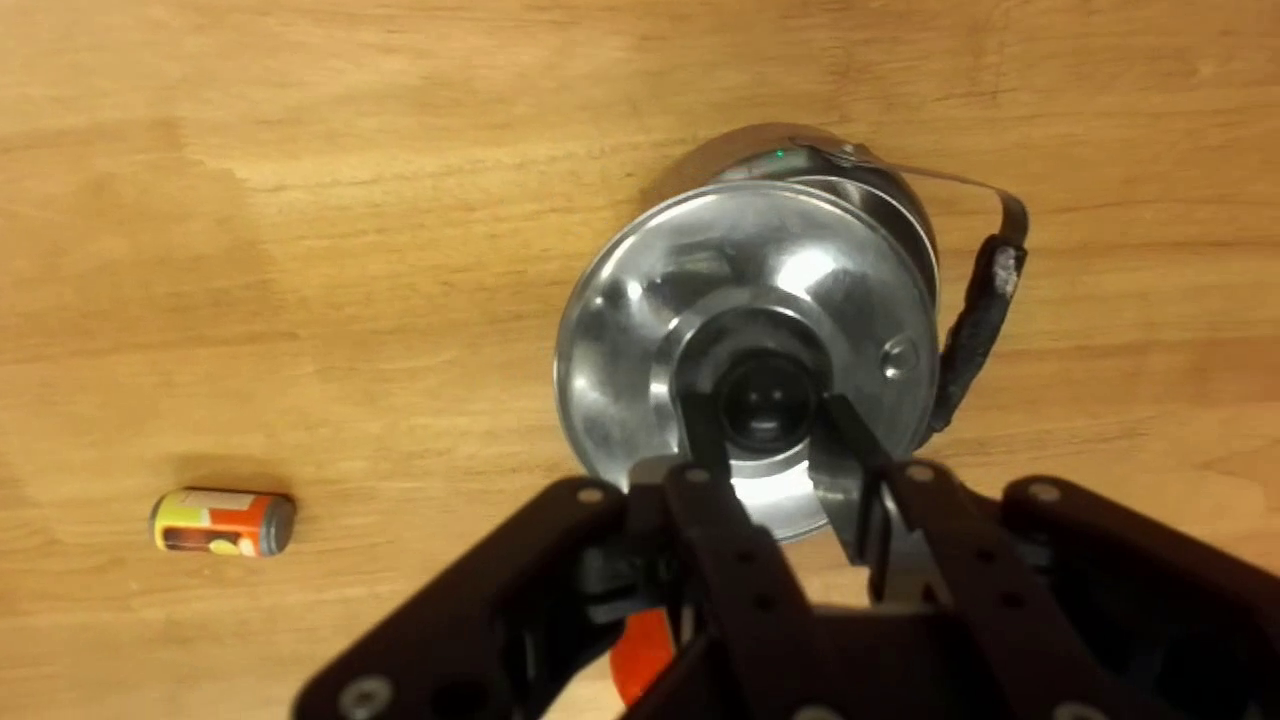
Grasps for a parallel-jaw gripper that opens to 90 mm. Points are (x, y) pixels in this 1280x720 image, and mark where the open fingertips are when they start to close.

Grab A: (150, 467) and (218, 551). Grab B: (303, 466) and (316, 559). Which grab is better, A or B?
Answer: A

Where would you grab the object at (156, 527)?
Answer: [[220, 562], [237, 451]]

